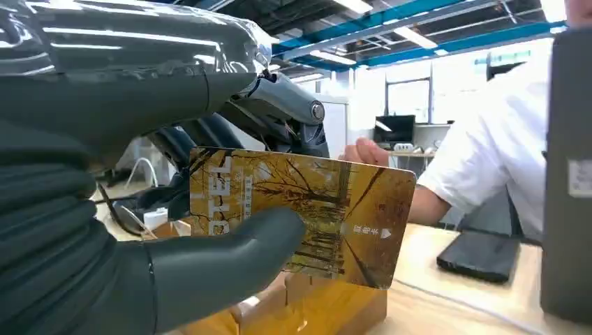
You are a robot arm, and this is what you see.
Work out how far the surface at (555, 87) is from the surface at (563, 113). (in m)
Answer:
0.021 metres.
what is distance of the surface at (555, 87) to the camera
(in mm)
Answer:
226 millimetres.
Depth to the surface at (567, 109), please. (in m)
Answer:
0.226 metres.
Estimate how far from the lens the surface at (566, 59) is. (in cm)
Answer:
21.9 centimetres.
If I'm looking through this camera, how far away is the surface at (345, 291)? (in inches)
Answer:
9.4 inches.
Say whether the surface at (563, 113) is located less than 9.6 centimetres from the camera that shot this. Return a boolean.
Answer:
False
